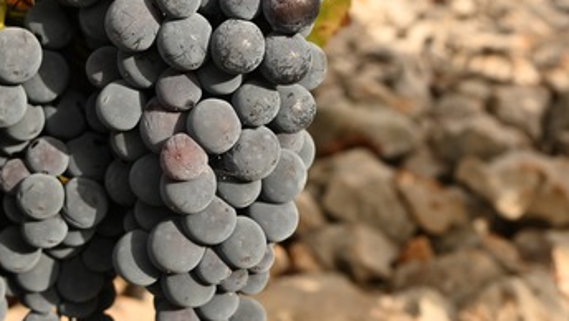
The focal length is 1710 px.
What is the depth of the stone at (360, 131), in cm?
149.0
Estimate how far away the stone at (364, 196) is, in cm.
131.9
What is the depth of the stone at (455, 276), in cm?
118.0
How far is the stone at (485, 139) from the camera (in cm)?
148.6
